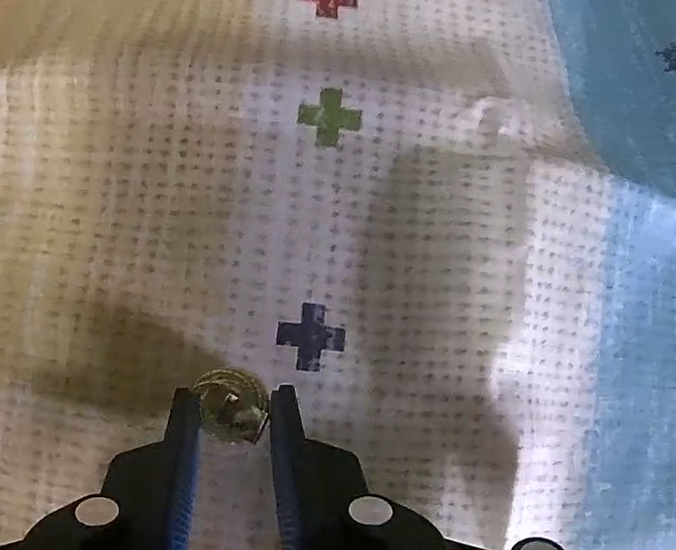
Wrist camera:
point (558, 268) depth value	14.0 cm.
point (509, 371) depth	13.2 cm.
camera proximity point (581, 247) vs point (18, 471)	Point (18, 471).
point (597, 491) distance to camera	13.1 cm.
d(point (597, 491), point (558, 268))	6.1 cm.
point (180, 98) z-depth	13.8 cm.
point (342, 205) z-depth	14.0 cm.
